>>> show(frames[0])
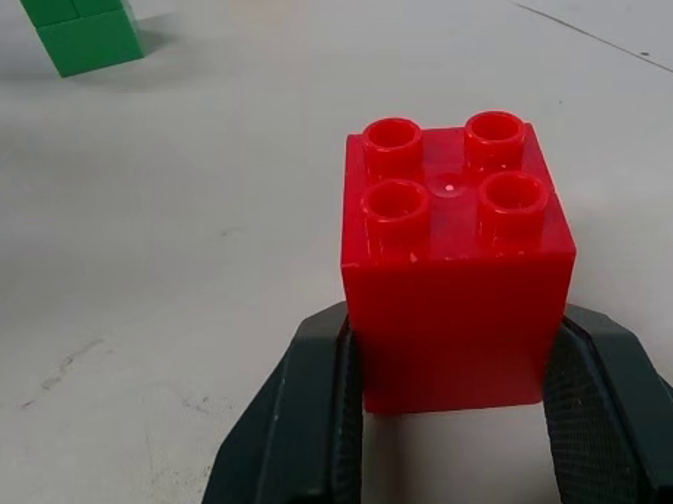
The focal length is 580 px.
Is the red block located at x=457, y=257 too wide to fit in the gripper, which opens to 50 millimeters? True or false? false
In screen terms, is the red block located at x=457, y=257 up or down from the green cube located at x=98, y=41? down
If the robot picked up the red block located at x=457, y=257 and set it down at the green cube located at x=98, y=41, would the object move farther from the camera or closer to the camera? farther
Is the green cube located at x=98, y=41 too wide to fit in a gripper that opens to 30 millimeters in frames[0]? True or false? false
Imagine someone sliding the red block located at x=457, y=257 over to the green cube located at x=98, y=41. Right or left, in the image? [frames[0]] left
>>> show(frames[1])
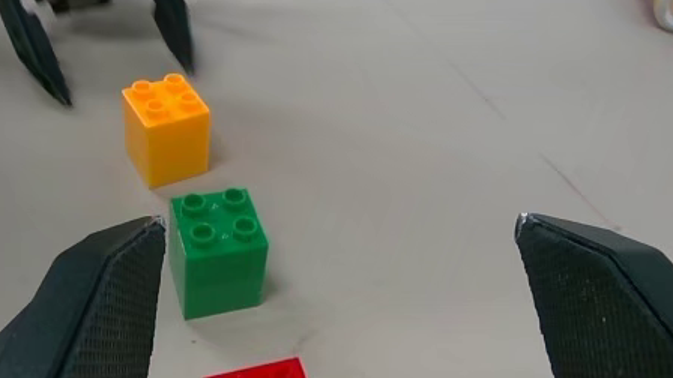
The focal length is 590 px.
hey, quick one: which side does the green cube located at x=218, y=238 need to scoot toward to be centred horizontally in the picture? right
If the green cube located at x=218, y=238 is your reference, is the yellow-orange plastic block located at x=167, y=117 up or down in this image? up
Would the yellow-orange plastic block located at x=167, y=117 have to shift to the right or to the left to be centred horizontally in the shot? right
